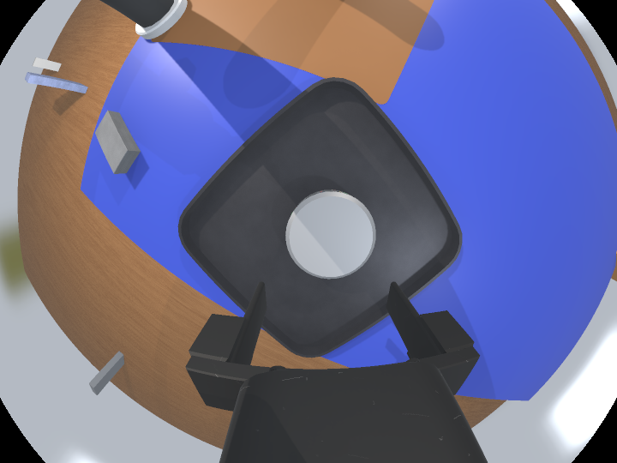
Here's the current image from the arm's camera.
### What's the distance to the block at (116, 142) from the camera position (m)? Number only.
0.19

### Can you tell how far the tray at (300, 165) is from the camera (m)? Number only.
0.22

### Would you say the can at (330, 234) sits under 0.1 m away from the camera?
No

### What's the distance to pixel (512, 198) from the camera position (m)? Number only.
0.21

### Looking at this photo, what's the depth of pixel (190, 335) (m)? Number only.
1.38

### please estimate depth for pixel (122, 103)
[m] Number only.
0.20

### From where this photo was taken, how far away is pixel (327, 303) (m)? Number only.
0.25

